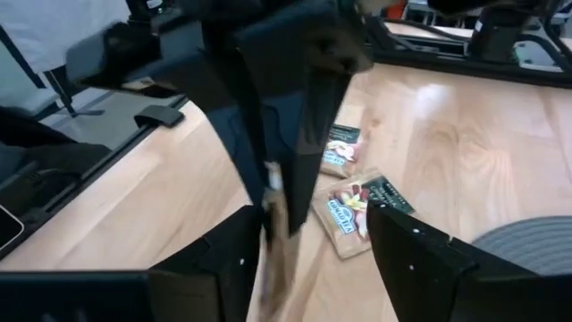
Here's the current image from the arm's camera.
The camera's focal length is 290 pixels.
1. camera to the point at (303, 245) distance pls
The z-distance from the camera to the point at (303, 245) is 22.3 centimetres.
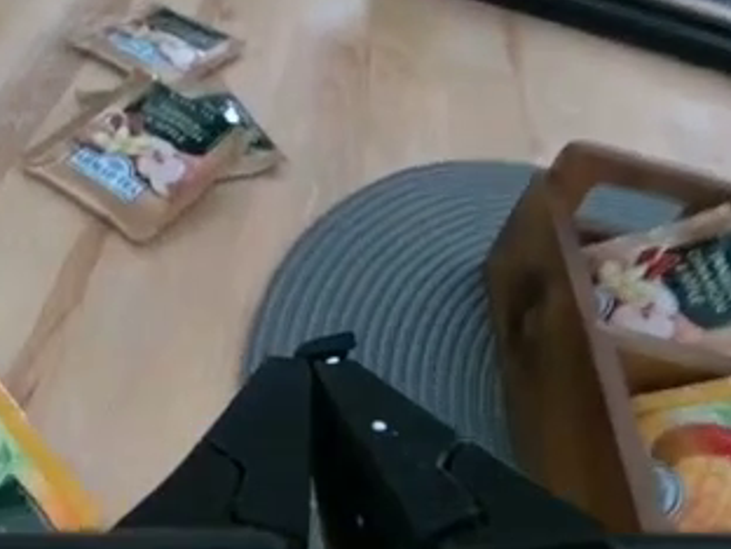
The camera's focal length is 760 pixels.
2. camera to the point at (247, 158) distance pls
The z-distance from the camera to the point at (247, 158) is 32.9 centimetres.
